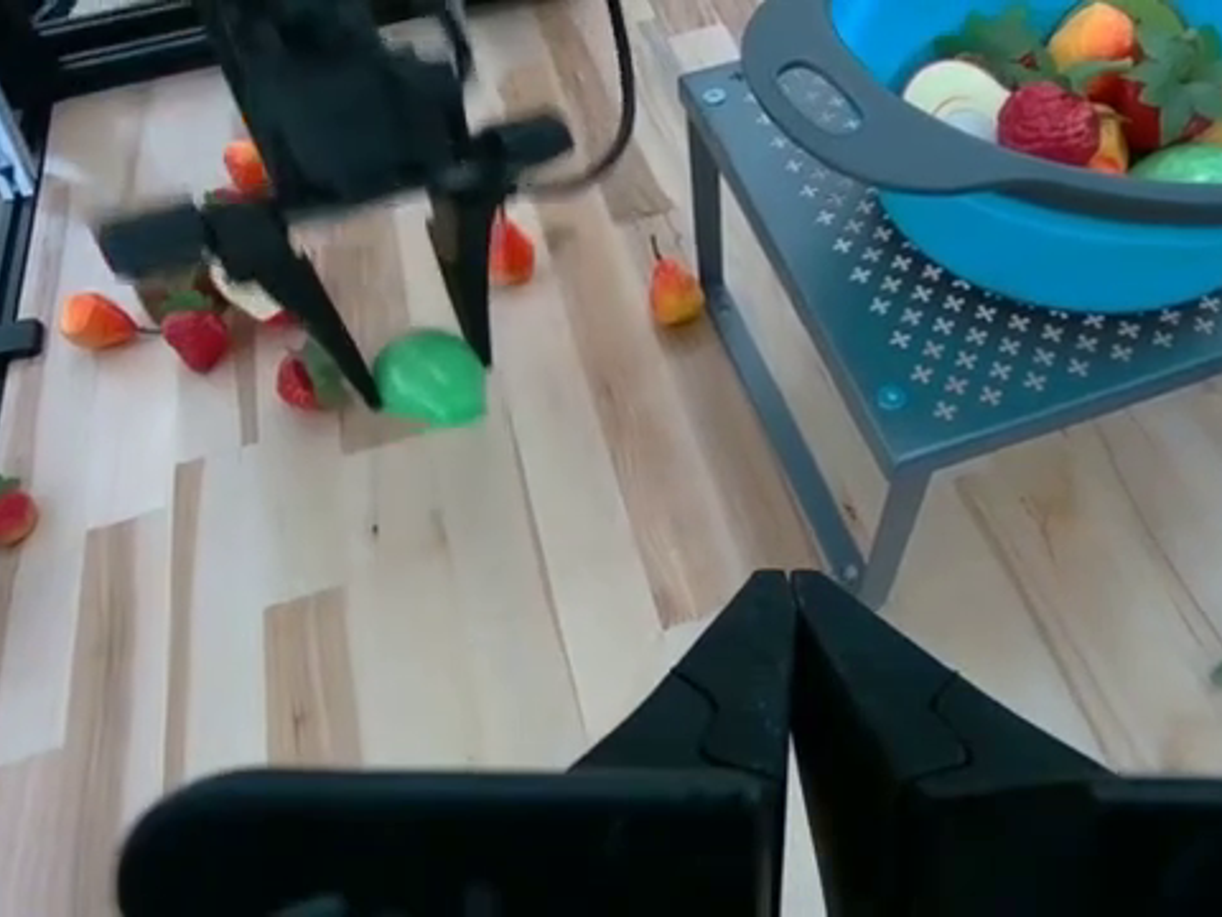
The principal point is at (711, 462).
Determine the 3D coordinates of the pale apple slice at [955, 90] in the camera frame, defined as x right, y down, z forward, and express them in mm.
(87, -132, 292)
